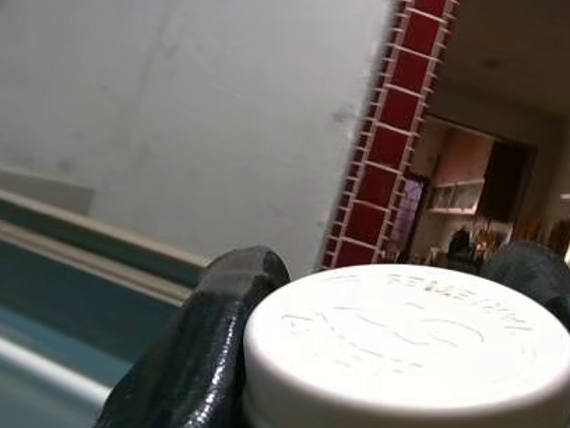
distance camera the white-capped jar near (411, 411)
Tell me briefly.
Approximately 51 mm.
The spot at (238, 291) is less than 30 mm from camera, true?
no
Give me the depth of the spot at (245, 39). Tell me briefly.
Maybe 905 mm.
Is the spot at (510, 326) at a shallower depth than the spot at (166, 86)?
yes
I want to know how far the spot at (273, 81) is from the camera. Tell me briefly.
908 mm.
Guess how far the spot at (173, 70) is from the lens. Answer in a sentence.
The spot at (173, 70) sits about 916 mm away.
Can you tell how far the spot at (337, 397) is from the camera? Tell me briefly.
Roughly 53 mm from the viewpoint.
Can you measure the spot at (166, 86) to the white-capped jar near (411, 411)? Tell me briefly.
Roughly 916 mm.
